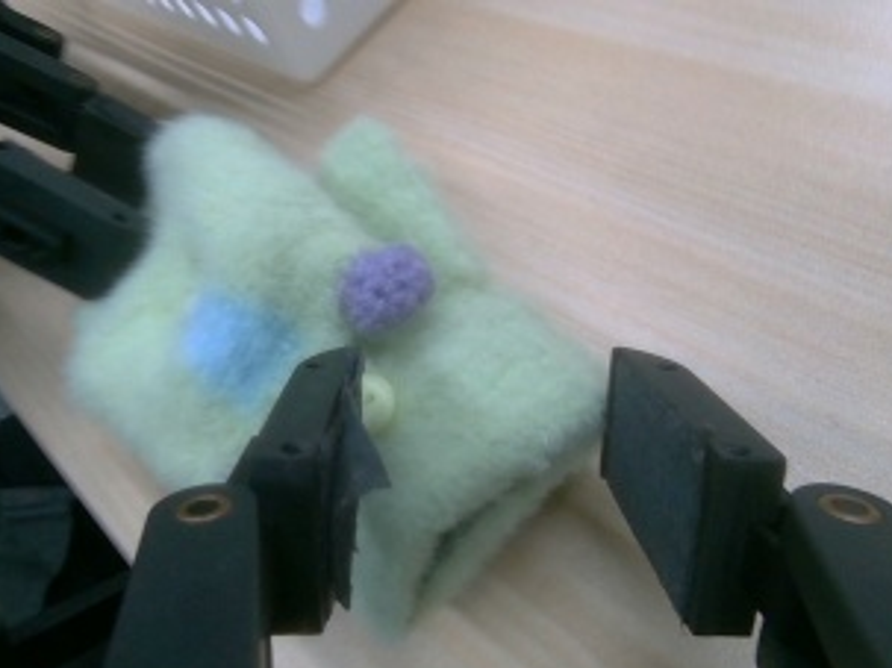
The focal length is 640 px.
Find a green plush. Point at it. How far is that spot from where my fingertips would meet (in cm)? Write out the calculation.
Where the fingertips would meet: pixel (476, 390), depth ≈ 11.2 cm
Green plush: pixel (295, 266), depth ≈ 11.8 cm
Ahead = object depth - fingertip depth = 11.8 - 11.2 = 0.6 cm
Right of the fingertips ≈ -3.3 cm
Down from the fingertips ≈ -2.2 cm
Straight-line distance = sqrt(ahead^2 + right^2 + down^2) = sqrt(0.6^2 + (-3.3)^2 + (-2.2)^2) = 4.0 cm
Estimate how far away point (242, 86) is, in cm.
23.3
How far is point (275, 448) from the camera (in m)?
0.070
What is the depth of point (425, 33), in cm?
21.2
